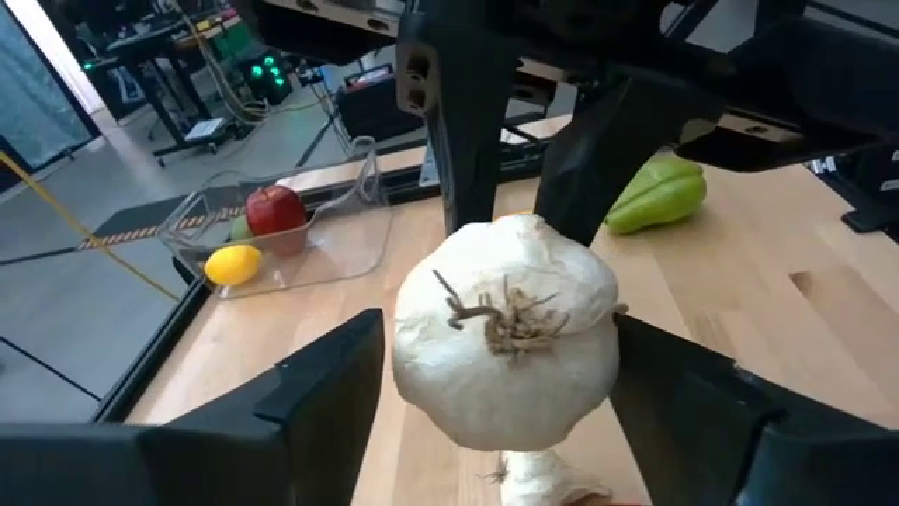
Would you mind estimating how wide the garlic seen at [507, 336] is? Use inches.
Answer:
approximately 1.7 inches
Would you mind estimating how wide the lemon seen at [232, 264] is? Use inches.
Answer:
approximately 2.5 inches
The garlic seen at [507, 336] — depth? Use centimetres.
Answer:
approximately 7.9 centimetres
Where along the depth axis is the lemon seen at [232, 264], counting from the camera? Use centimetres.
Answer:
approximately 55.0 centimetres
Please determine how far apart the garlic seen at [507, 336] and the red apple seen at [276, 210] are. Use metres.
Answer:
approximately 0.551 metres
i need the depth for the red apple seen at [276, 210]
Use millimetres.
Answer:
approximately 573 millimetres
